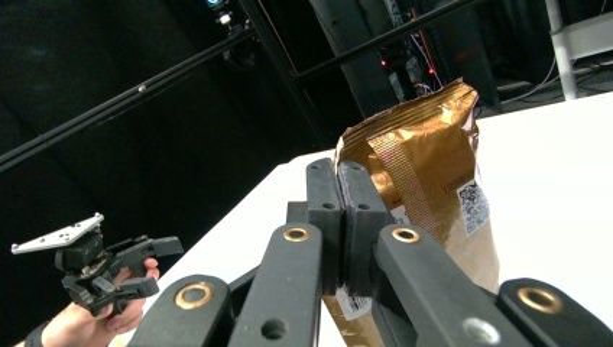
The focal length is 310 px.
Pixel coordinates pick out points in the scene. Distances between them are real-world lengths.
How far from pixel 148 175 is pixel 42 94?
444 mm

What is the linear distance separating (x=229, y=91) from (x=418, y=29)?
90.1 centimetres

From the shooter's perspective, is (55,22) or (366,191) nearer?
(366,191)

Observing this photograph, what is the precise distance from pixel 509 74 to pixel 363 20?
1.068 meters

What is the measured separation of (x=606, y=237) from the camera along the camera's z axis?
245 mm

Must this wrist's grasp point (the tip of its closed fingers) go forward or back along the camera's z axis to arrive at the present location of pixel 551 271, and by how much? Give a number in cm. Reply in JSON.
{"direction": "forward", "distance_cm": 13.2}

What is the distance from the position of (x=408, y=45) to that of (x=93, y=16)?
5.489 feet

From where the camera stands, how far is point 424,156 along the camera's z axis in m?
0.129

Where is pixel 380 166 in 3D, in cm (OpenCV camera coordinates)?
(3.0, -0.3, 12.6)

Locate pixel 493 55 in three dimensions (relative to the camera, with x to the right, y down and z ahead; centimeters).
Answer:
(120.0, -75.6, 198.2)

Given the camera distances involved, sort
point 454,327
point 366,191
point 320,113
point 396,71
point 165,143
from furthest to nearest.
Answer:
point 396,71
point 320,113
point 165,143
point 366,191
point 454,327

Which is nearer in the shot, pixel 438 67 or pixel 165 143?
pixel 165 143

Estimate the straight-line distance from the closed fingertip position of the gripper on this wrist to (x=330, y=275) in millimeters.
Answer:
33

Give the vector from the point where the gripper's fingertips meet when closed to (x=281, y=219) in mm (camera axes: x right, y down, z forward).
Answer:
(-53, 73, 460)

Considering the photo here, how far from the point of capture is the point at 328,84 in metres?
1.579

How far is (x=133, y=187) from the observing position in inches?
49.93

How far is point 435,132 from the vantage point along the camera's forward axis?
0.130 metres

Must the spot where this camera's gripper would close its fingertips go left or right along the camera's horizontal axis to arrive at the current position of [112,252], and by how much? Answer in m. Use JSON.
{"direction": "left", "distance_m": 0.273}

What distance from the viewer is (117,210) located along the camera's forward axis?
48.43 inches

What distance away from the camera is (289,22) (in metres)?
1.531

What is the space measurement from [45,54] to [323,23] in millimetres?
1119

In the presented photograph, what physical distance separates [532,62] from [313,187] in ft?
7.215

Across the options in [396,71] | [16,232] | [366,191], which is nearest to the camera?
[366,191]

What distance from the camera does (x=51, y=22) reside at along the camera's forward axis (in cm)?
111.3

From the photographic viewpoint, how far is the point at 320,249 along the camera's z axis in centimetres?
6.7

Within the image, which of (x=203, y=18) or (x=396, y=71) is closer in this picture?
(x=203, y=18)

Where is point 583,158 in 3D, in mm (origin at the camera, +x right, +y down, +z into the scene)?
(286, -17, 320)
